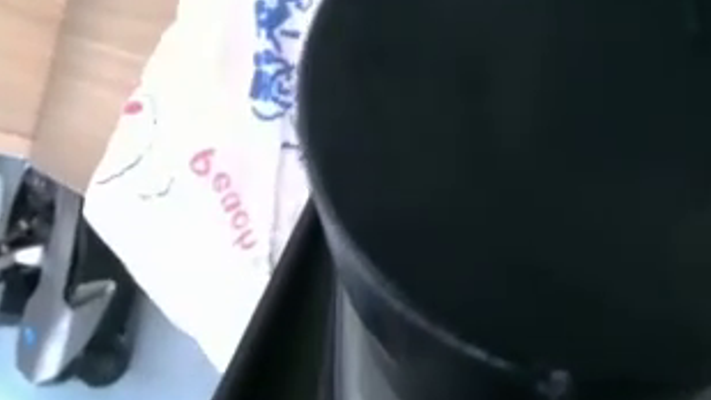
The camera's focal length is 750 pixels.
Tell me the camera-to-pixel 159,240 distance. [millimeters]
About 415 millimetres
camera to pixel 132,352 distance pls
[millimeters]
About 1943 millimetres
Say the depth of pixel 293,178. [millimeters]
About 442 millimetres
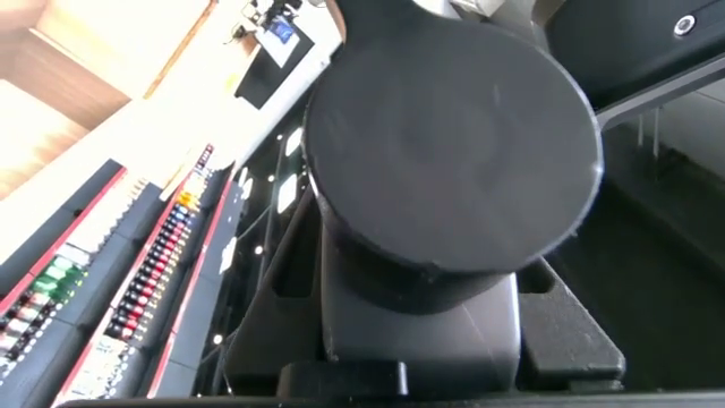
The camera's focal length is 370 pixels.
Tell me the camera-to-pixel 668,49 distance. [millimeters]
About 179 millimetres
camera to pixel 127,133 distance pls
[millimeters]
About 984 millimetres
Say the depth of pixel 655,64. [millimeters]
About 181 millimetres
